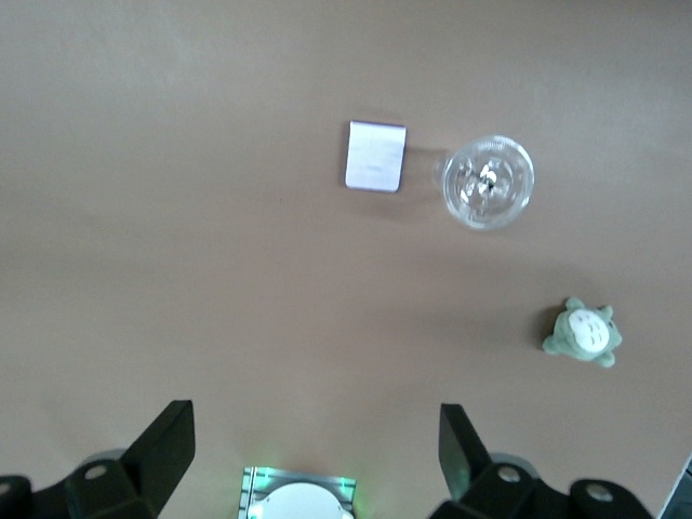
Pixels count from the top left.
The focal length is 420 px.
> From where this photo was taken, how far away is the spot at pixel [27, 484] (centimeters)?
About 11.1cm
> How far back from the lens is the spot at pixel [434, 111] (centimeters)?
About 55.8cm
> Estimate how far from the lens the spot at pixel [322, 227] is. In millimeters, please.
About 598mm
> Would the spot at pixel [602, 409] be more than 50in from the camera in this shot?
No
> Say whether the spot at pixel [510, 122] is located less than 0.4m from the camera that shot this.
No
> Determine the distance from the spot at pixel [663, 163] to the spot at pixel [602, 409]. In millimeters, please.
About 405mm
